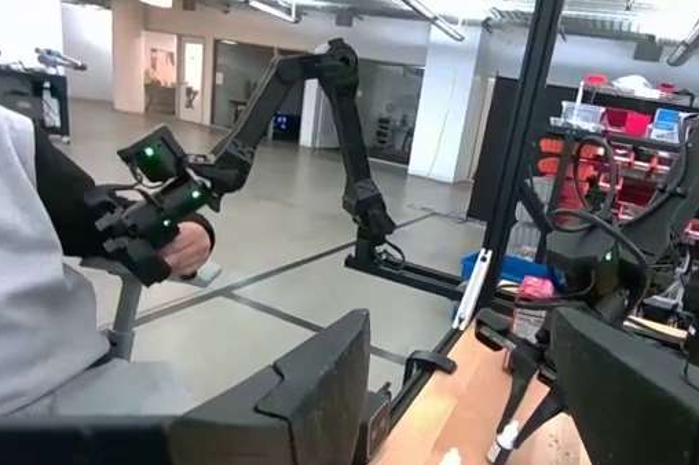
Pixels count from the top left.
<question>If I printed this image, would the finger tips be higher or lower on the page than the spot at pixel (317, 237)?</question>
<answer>Lower</answer>
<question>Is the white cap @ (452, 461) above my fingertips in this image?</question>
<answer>No</answer>
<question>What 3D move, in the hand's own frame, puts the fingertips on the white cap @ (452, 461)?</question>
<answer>Right 0.8in; down 9.5in; forward 7.5in</answer>
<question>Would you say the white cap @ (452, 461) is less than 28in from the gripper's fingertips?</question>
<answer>Yes</answer>
